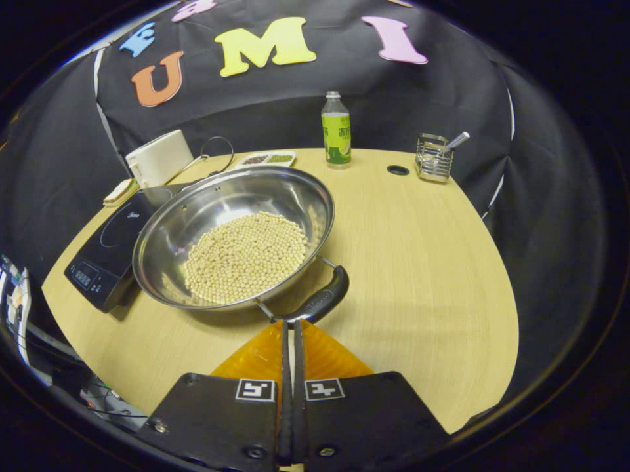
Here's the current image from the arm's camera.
the induction cooktop at [112, 252] depth estimate (millimeters) = 229
larger camera distance the green bottle at [336, 132] or the pot at [233, 233] = green bottle
larger camera distance the spot at pixel [150, 288] or the spot at pixel [248, 202] = spot at pixel [248, 202]
